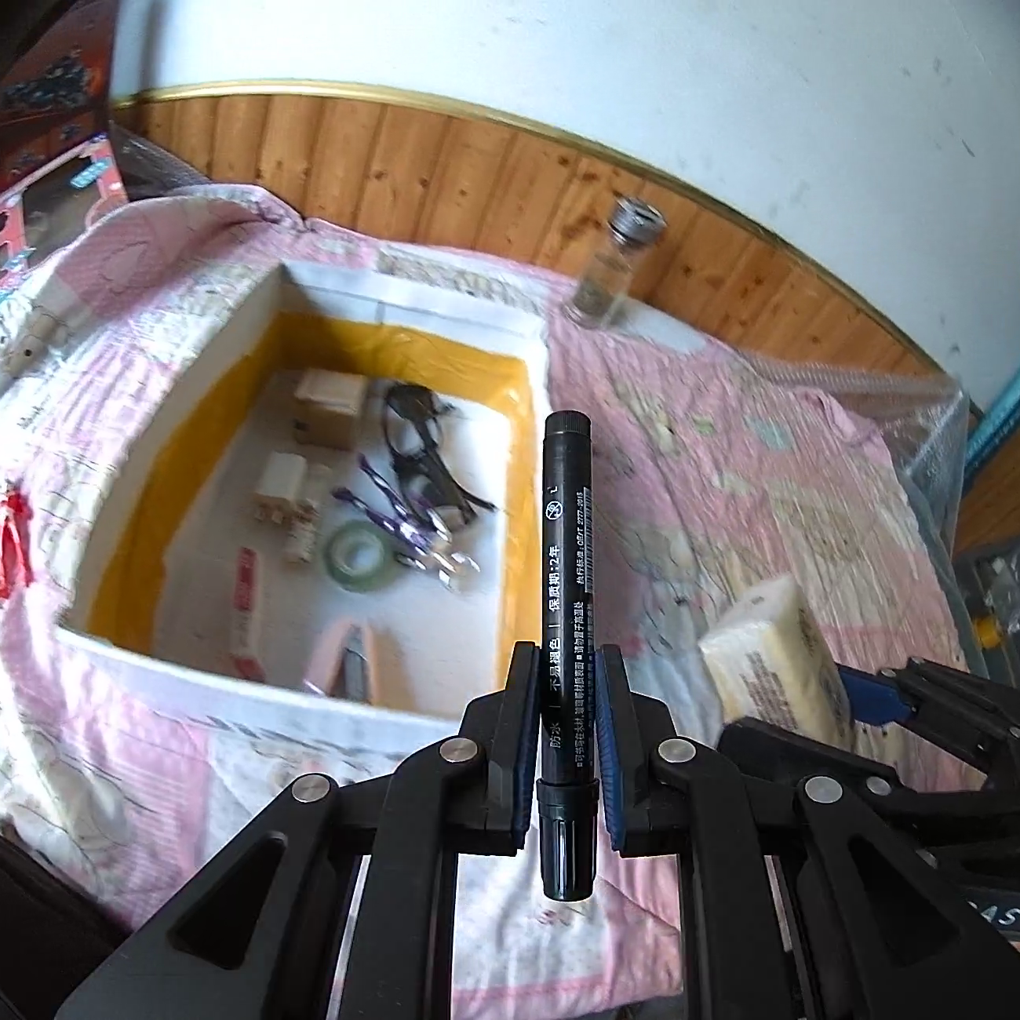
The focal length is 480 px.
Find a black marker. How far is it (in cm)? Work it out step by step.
Position in the image: (567, 703)
Opposite edges: (542, 655), (592, 655)
Span in the image = 592 − 542 = 50 px
True span ≈ 1.2 cm
Distance from the camera = focal length × true span / span in the image = 480 × 1.2 / 50 = 11.5 cm
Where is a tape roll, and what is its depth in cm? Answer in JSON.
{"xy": [358, 550], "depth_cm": 31.0}
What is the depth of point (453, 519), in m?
0.344
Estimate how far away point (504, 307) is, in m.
0.341
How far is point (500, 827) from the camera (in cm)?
6.5
